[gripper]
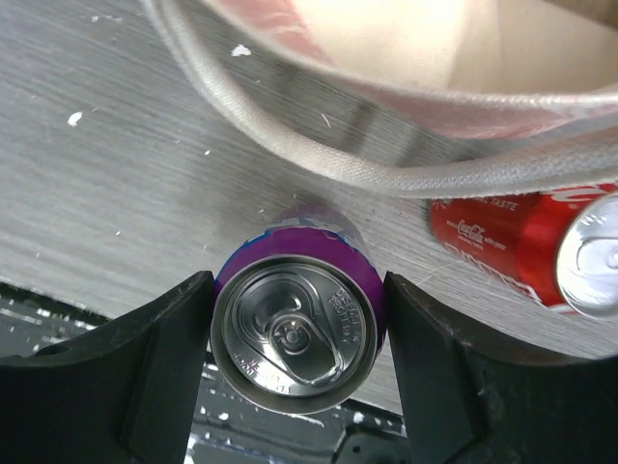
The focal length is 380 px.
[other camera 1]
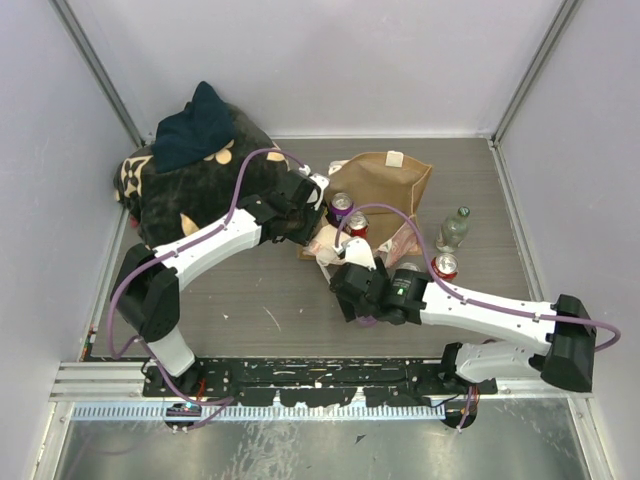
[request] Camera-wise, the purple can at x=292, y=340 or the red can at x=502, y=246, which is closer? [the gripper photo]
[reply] the purple can
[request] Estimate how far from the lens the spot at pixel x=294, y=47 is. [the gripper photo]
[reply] about 0.224 m
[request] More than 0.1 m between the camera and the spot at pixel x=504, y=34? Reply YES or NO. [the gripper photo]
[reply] YES
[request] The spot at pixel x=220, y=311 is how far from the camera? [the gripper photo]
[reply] about 0.115 m
